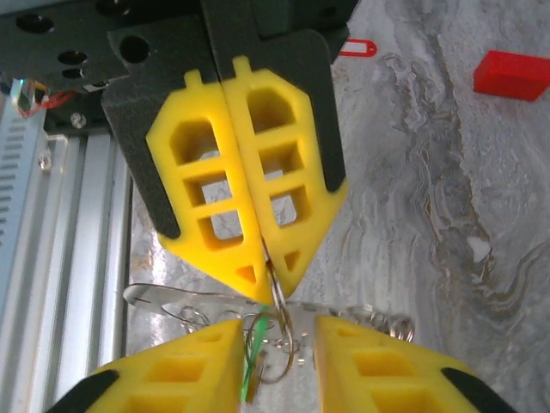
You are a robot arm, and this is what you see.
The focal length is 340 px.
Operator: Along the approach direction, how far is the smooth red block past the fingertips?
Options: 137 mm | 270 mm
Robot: 270 mm
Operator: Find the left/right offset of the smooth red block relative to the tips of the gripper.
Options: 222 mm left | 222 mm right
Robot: 222 mm right
